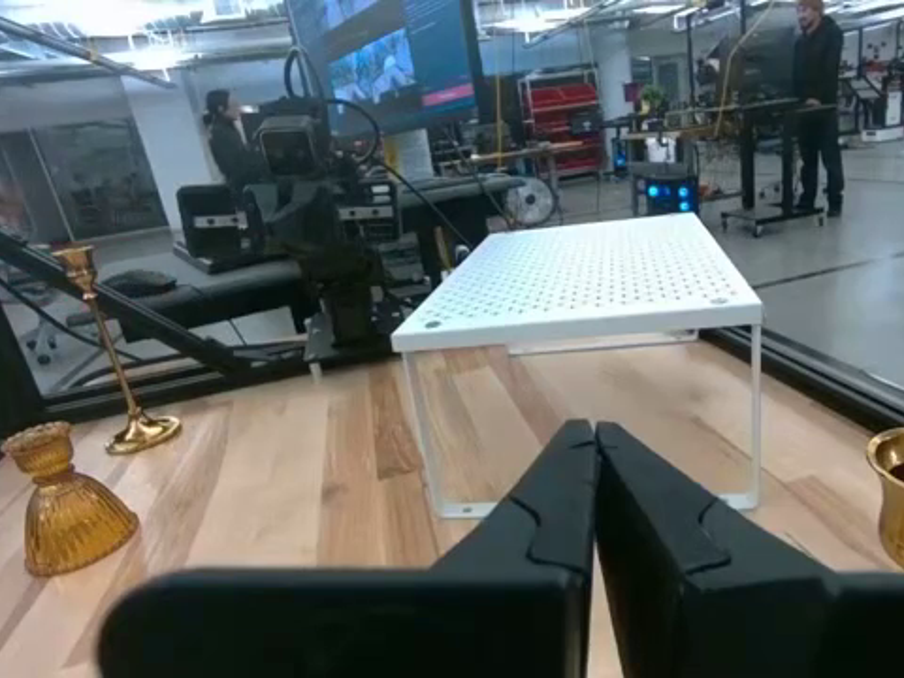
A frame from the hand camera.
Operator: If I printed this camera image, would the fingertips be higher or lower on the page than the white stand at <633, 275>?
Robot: The fingertips are lower in the camera image.
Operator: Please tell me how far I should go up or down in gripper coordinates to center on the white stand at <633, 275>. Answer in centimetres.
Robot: It's 5.2 centimetres down.
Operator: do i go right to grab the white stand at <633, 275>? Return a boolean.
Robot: true
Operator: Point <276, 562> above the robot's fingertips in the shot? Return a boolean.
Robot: False.
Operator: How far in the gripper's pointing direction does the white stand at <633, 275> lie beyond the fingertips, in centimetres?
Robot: Around 32.4 centimetres to go.
